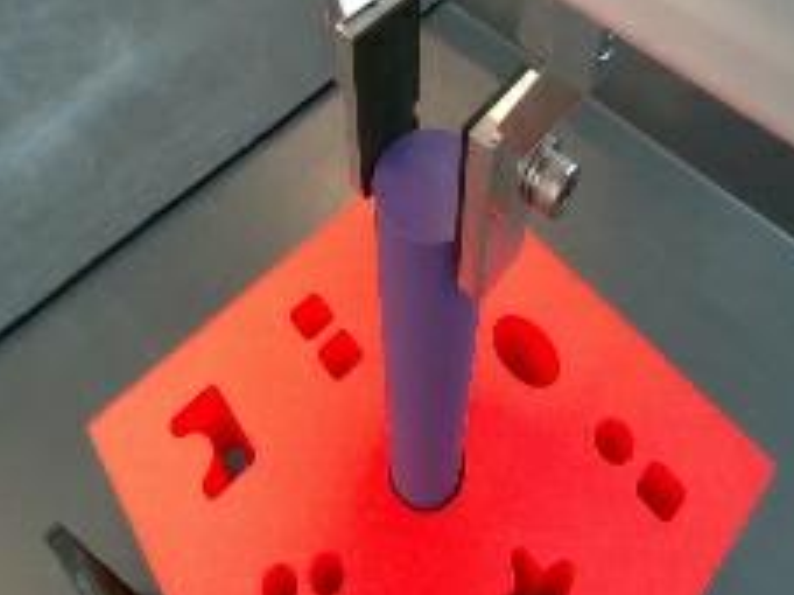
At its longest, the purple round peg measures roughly 0.128 metres.
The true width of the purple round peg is 0.029 metres.
